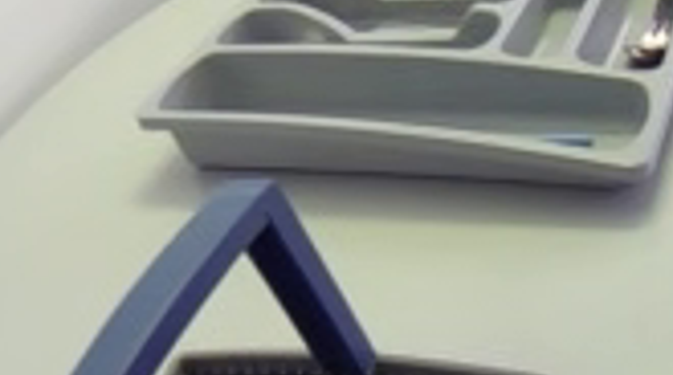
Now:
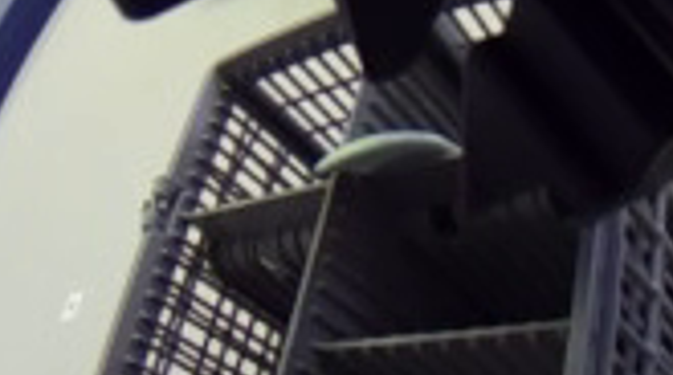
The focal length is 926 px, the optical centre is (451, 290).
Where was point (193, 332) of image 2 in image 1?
out of view
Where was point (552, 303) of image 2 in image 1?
out of view
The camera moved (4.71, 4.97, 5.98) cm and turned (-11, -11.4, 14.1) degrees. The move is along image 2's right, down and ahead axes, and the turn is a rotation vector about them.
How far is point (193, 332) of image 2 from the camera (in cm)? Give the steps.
Same point in image 1: out of view, so can't triangulate
Depth by eye ≈ 28.3 cm
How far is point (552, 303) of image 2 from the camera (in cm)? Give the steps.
Same point in image 1: out of view, so can't triangulate
Depth by eye ≈ 26.9 cm
